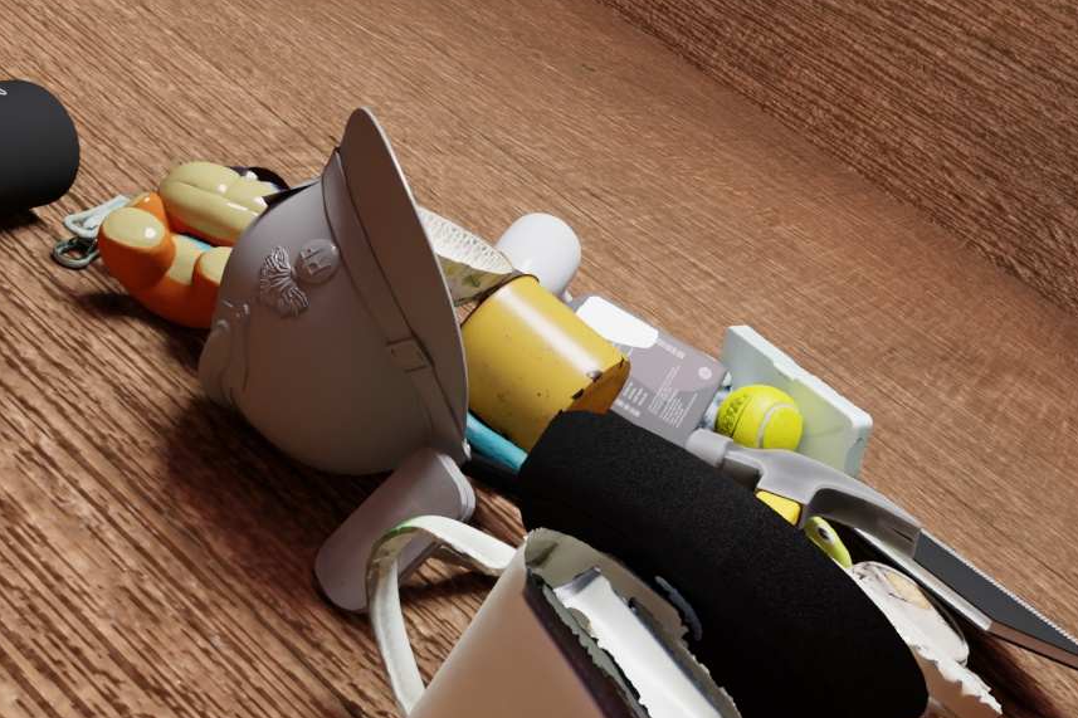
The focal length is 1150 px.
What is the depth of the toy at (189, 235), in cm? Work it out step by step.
Edge pixels: (258, 167), (175, 324)
Actual size ≈ 11.3 cm
Size in pixels = √((258 - 175)² + (324 - 167)²) = 178 px
Distance from the camera = focal length · actual size / size in pixels = 1150 · 11.3 / 178 = 73.0 cm
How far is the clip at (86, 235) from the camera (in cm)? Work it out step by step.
Edge pixels: (119, 194), (75, 269)
Actual size ≈ 5.5 cm
Size in pixels = √((119 - 75)² + (269 - 194)²) = 87 px
Distance from the camera = focal length · actual size / size in pixels = 1150 · 5.5 / 87 = 72.7 cm
